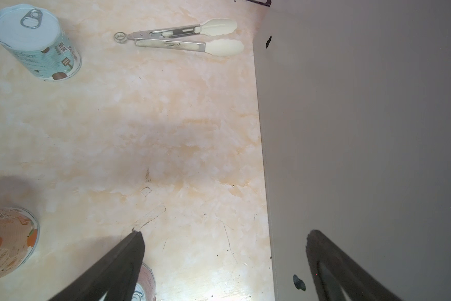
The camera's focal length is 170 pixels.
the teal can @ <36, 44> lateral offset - 25.0 centimetres left
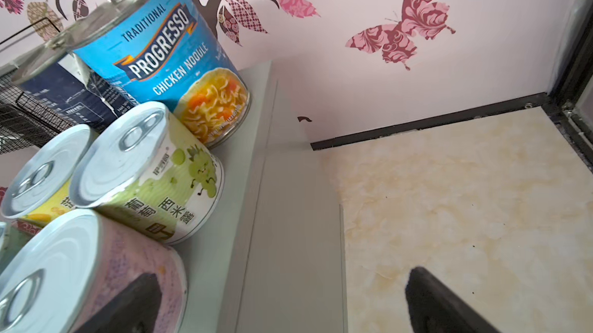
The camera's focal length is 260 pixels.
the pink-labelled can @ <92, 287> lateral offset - 7.9 centimetres left
